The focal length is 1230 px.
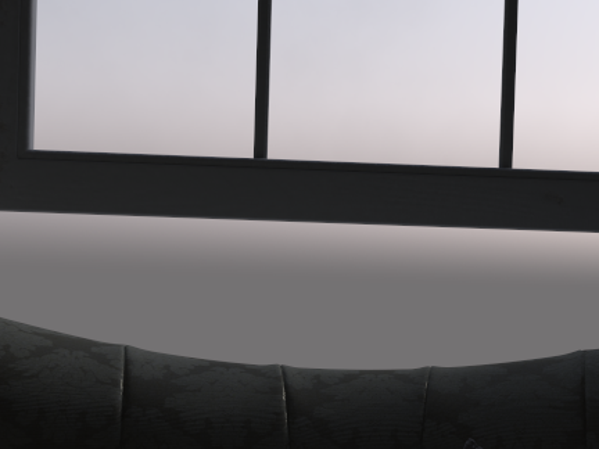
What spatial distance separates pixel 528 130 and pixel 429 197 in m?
0.22

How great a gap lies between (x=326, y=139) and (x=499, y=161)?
30 cm

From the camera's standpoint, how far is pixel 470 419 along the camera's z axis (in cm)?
155

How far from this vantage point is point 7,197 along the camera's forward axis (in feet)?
7.08

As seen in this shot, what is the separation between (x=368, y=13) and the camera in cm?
217

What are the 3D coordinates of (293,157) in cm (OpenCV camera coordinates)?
(-1, -12, 217)

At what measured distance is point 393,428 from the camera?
5.10 ft

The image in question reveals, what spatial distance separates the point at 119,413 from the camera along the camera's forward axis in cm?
156

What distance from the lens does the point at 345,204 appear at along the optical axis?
2.13 m

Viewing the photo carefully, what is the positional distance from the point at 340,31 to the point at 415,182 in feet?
0.97

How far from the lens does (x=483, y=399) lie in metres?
1.58

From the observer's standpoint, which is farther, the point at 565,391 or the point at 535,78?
the point at 535,78

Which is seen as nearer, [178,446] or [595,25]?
[178,446]

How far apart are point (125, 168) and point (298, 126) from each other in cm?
30

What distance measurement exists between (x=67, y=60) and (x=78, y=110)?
3.4 inches

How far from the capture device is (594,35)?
84.8 inches

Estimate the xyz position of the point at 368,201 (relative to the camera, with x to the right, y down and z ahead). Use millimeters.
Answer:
(119, -39, 2131)

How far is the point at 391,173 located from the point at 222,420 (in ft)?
2.33

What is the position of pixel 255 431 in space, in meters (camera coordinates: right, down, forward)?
(-0.06, 0.26, 1.55)

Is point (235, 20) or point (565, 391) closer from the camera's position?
point (565, 391)

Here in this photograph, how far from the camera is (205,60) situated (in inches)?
86.0
